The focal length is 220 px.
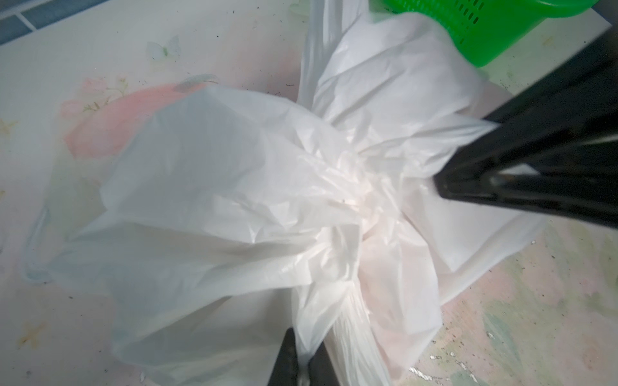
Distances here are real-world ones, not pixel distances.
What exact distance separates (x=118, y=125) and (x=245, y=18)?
0.706 feet

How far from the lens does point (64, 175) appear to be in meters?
0.234

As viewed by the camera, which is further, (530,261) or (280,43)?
(280,43)

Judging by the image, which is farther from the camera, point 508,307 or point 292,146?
point 508,307

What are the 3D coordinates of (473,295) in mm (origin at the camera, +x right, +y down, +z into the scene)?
(180, 83, 224)

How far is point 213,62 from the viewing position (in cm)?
28.2

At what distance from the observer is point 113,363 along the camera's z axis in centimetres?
19.4

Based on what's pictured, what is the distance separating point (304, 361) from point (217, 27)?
1.240 feet

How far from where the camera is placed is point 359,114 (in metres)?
0.089

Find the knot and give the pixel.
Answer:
[363,203]

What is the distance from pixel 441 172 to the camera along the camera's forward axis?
83 mm

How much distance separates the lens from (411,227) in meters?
0.092

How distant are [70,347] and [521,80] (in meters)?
0.600

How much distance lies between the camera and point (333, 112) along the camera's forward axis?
9.0 centimetres

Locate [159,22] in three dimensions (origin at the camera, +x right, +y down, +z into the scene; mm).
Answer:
(-192, -239, 294)

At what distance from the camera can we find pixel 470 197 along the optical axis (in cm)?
7.8

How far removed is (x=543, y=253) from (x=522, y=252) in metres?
0.024

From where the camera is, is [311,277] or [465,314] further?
[465,314]
